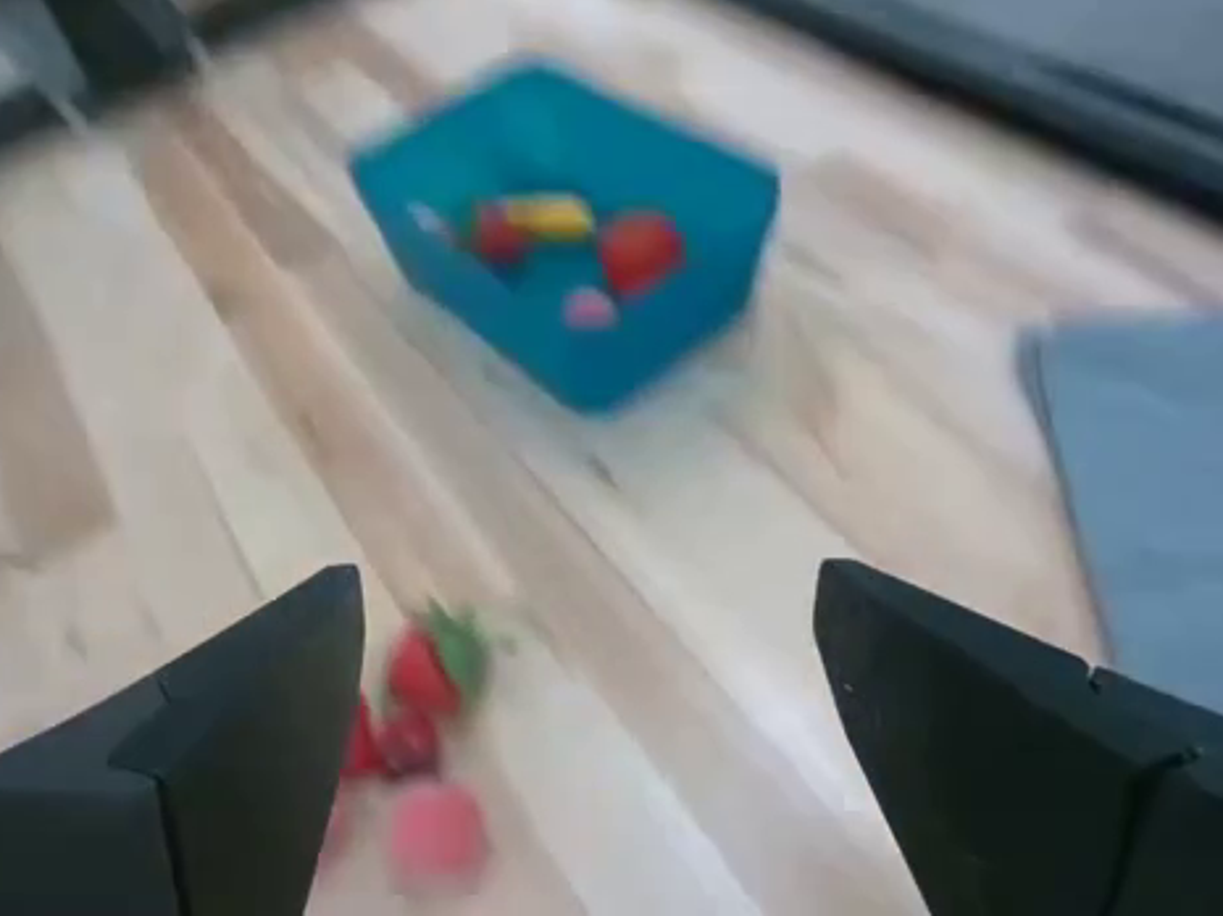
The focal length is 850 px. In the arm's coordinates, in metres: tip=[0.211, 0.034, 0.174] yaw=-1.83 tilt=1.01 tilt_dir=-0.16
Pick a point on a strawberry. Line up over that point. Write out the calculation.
Strawberry: at (440, 654)
Spot straight below the gripper: (635, 883)
Offset right in the picture ~ -0.061 m
Offset up in the picture ~ 0.069 m
Picture right, in the arm's axes = (cos(yaw), sin(yaw)) = (cos(-1.83), sin(-1.83)) = (-0.256, -0.967)
Picture up, in the arm's axes = (-sin(yaw), cos(yaw)) = (0.967, -0.256)
Move = offset right * picture right + offset up * picture up = -0.061 * (-0.256, -0.967) + 0.069 * (0.967, -0.256) = (0.082, 0.041) m
Goal = tip + move = (0.211, 0.034) + (0.082, 0.041) = (0.293, 0.075) m
Distance to move = sqrt(0.082**2 + 0.041**2) = 0.092 m
Lined up to begin with (within 0.02 m)? 0.092 >= 0.02, so no
